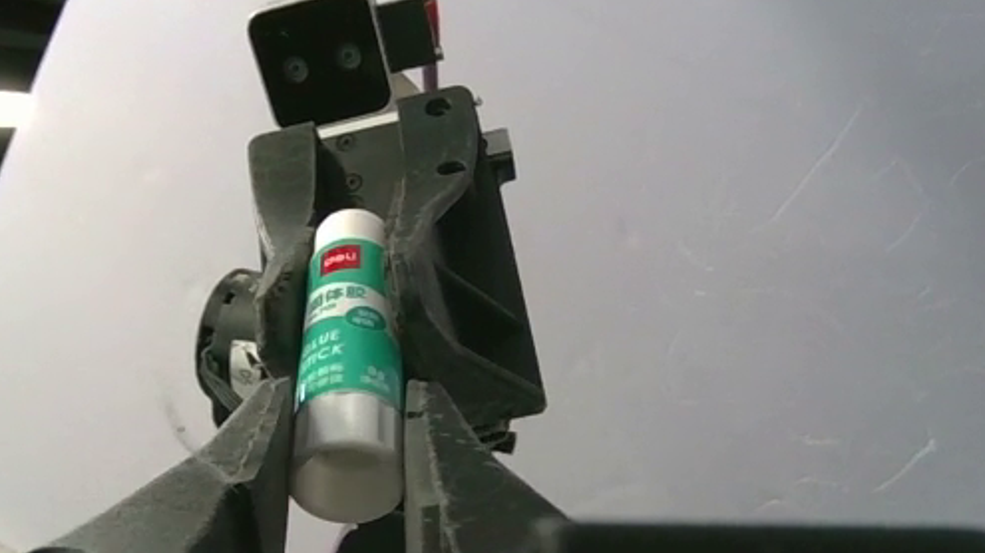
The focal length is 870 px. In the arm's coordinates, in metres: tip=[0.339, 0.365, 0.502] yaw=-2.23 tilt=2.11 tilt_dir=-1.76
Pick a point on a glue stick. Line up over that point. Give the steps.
Glue stick: pixel (347, 446)
Where the gripper would land: (348, 399)
Offset right in the image: about -0.008 m
Offset up in the image: about -0.011 m
Image right, in the arm's axes = (cos(yaw), sin(yaw)) = (cos(-2.23), sin(-2.23)) = (-0.612, -0.790)
Image up, in the arm's axes = (-sin(yaw), cos(yaw)) = (0.790, -0.612)
Move = offset right * image right + offset up * image up = -0.008 * (-0.612, -0.790) + (-0.011) * (0.790, -0.612) = (-0.004, 0.013) m
Target = tip + move = (0.339, 0.365) + (-0.004, 0.013) = (0.335, 0.378) m
Distance to move = sqrt((-0.004)^2 + 0.013^2) = 0.014 m
Lined up before the move (within 0.02 m)? 0.014 < 0.02, so yes
